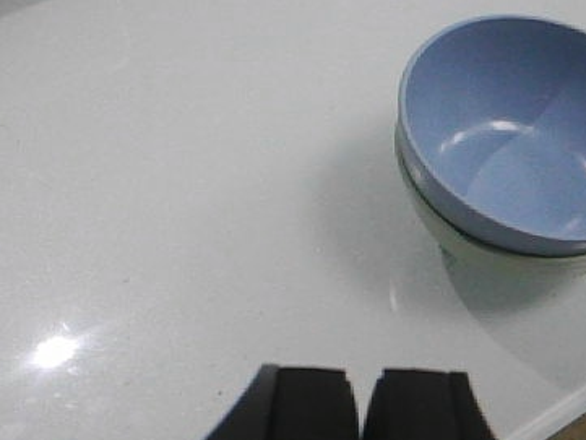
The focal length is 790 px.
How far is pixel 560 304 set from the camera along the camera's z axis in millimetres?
377

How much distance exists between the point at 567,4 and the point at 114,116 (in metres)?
0.285

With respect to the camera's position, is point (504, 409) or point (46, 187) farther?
point (46, 187)

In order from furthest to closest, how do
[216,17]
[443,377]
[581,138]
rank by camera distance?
1. [216,17]
2. [581,138]
3. [443,377]

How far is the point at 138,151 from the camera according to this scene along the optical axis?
454mm

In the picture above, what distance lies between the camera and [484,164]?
16.28 inches

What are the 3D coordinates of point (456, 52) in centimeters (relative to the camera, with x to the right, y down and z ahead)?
(8.2, -8.4, 39.8)

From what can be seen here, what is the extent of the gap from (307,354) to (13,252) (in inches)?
6.42

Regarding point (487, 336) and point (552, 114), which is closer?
point (487, 336)

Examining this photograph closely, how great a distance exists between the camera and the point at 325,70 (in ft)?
1.570

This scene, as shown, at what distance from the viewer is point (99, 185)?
0.443 metres

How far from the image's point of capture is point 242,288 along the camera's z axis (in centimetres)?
39.9

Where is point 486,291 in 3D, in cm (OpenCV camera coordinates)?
(9.5, 3.5, 38.5)

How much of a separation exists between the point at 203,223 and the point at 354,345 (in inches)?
4.19

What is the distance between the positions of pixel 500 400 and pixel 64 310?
0.214m

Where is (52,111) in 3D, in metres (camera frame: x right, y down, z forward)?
(-0.137, -0.062, 0.476)

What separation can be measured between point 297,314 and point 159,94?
0.168m

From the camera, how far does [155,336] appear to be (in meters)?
0.388

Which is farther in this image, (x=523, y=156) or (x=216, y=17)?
(x=216, y=17)

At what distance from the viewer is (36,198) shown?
1.448 ft

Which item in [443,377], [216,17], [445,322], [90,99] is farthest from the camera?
[216,17]

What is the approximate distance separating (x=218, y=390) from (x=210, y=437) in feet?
0.922

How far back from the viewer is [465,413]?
0.101 meters
